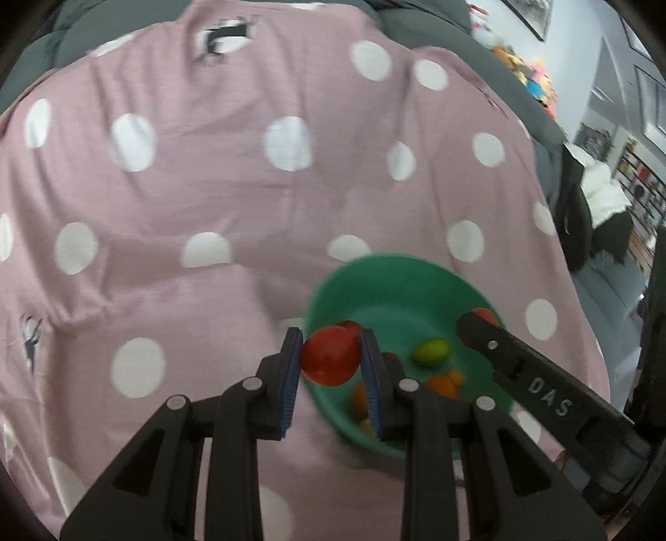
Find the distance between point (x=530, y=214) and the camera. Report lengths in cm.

approximately 35 centimetres

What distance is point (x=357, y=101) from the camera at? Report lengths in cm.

approximately 29 centimetres

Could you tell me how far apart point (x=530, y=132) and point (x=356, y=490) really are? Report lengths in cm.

approximately 112 centimetres

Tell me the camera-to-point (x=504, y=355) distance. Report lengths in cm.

approximately 8 centimetres

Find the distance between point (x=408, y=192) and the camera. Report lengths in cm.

approximately 40 centimetres

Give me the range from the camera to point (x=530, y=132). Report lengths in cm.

approximately 64 centimetres

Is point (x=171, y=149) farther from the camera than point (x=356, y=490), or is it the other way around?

point (x=171, y=149)

